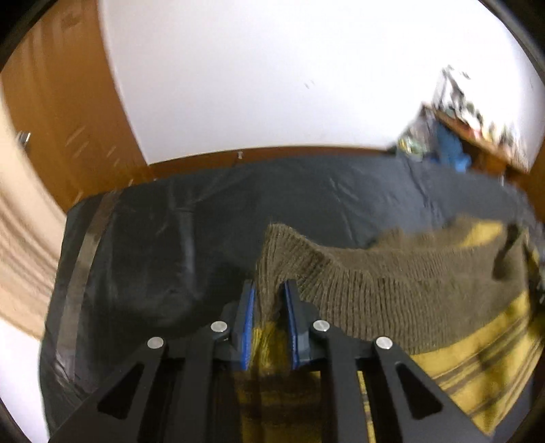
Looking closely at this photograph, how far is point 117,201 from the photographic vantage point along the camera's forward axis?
0.264 metres

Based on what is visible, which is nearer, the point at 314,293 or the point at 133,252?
the point at 314,293

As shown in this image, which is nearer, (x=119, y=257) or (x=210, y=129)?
(x=119, y=257)

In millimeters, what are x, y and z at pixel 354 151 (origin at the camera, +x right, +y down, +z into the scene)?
(660, -642, 1459)

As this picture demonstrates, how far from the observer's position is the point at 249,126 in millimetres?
1264

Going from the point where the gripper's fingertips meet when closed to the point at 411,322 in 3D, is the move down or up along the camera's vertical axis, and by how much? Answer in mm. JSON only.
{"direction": "down", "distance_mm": 28}

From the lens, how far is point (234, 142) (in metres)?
1.343

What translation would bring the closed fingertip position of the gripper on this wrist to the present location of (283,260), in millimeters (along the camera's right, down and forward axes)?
(10, -17, 12)

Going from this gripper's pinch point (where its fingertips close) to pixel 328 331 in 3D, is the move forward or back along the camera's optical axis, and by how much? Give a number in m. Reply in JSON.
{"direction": "back", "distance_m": 0.058}

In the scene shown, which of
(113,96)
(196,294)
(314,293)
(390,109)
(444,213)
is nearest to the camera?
(314,293)

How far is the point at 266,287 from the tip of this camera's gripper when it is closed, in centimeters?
0.6

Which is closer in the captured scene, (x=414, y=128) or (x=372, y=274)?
(x=372, y=274)

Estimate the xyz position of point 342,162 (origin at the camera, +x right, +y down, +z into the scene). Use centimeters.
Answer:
(10.9, -10.6, 28.9)

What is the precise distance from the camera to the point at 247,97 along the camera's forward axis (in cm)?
109.9

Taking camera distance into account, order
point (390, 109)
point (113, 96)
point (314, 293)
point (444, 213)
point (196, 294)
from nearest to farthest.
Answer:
point (314, 293) < point (196, 294) < point (444, 213) < point (113, 96) < point (390, 109)

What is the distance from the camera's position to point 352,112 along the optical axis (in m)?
1.206

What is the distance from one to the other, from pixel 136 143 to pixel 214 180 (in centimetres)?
137.5

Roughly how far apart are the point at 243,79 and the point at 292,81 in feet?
0.979

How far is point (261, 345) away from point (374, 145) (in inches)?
68.15

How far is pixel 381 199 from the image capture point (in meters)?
0.245

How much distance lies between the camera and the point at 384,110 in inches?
45.94

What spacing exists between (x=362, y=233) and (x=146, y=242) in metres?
0.248

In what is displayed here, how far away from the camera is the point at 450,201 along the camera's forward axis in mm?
241

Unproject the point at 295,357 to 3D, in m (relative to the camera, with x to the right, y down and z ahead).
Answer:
(0.009, 0.043, 0.065)

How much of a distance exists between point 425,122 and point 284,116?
3.470 feet

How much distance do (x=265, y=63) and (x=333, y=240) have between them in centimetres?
122.2

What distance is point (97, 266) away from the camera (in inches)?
7.77
